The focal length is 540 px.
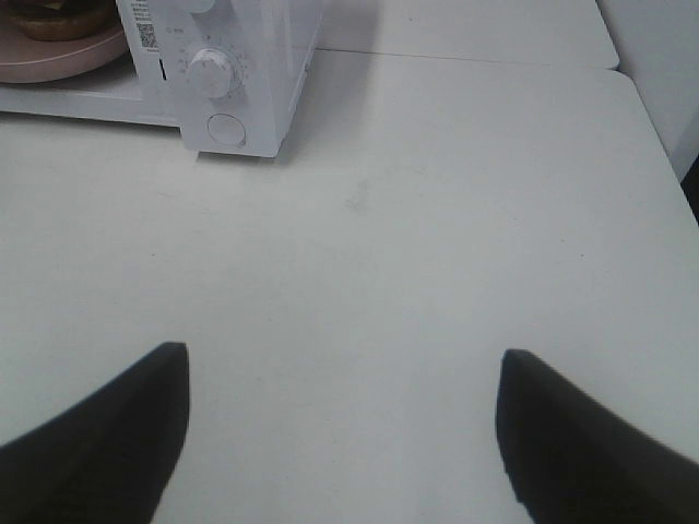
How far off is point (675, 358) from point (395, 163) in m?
0.288

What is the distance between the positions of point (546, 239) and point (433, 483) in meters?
0.237

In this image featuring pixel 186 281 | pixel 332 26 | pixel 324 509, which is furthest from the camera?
pixel 332 26

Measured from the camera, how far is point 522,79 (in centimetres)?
64.5

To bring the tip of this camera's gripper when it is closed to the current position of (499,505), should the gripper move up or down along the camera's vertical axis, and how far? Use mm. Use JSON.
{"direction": "down", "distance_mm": 123}

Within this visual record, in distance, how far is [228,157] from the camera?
0.548 m

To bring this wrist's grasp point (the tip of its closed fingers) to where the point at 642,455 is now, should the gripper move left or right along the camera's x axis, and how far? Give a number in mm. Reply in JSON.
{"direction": "right", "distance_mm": 42}

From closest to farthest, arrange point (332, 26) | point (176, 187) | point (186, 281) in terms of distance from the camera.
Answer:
point (186, 281), point (176, 187), point (332, 26)

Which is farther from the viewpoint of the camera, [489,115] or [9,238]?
[489,115]

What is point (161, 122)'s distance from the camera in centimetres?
52.2

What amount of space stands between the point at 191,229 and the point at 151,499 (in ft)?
1.306

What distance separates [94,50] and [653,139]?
1.867ft

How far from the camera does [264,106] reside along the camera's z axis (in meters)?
0.489

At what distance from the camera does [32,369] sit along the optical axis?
386 millimetres

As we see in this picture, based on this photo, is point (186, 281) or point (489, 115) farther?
point (489, 115)

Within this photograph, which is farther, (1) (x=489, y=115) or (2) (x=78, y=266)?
(1) (x=489, y=115)

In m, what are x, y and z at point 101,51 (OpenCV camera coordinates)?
(-0.244, -0.187, 0.541)

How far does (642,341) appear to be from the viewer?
0.404 metres

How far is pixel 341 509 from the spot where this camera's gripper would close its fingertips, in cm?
23.6

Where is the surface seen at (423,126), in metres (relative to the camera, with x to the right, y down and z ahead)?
(0.079, -0.125, 0.584)

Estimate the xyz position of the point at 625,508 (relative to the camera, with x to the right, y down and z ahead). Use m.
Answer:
(0.037, 0.036, 0.075)

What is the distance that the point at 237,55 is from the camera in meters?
0.455

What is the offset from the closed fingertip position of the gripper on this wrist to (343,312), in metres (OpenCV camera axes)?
(-0.005, 0.023, 0.297)

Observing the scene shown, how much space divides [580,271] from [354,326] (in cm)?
19.3

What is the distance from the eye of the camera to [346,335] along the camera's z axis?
40.3 centimetres

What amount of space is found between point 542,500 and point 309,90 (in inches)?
22.85

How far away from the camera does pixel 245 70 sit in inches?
18.28
